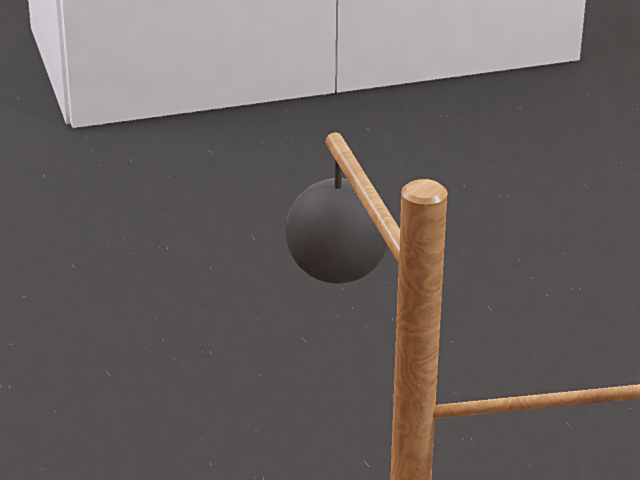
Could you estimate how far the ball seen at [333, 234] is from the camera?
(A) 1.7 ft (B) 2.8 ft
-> (B) 2.8 ft
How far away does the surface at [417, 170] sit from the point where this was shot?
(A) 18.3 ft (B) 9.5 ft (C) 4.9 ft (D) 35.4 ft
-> (C) 4.9 ft
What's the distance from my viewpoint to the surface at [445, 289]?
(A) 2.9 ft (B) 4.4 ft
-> (B) 4.4 ft
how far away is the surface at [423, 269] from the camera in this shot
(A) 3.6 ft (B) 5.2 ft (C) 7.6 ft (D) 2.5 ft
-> (D) 2.5 ft
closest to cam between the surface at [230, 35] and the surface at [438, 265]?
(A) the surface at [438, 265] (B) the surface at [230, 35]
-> (A) the surface at [438, 265]
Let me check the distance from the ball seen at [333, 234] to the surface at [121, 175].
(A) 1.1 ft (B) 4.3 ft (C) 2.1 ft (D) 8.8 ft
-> (C) 2.1 ft
